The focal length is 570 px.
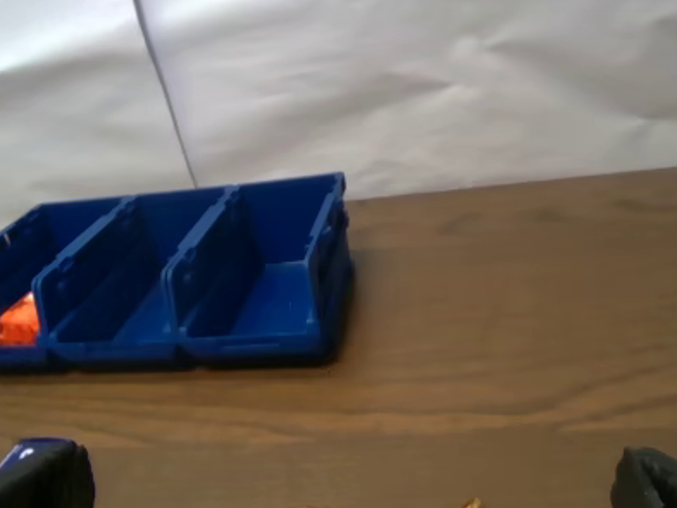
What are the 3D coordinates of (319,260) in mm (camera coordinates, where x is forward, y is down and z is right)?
(381, 5, -12)

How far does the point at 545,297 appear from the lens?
41.2cm

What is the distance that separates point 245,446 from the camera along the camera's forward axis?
1.088 feet

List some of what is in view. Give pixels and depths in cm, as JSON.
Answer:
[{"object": "white backdrop", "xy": [502, 64], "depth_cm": 52.8}, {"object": "tray", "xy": [276, 312], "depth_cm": 44.9}]

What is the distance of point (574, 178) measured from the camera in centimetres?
57.6

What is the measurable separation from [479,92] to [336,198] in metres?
0.213

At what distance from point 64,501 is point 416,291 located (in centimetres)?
37.2

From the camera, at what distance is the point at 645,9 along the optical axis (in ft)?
1.616

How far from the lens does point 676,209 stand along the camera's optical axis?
49.2cm

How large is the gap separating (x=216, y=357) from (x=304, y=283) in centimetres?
12.0

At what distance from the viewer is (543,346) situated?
364mm

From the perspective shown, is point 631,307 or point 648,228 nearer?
point 631,307

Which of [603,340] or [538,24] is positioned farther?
[538,24]

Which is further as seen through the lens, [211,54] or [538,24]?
[211,54]

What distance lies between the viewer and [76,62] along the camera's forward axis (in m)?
0.587

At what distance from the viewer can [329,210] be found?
0.408 m

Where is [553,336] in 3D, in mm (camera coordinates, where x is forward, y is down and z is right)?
(371, 56, 145)

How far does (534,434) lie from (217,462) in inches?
7.09
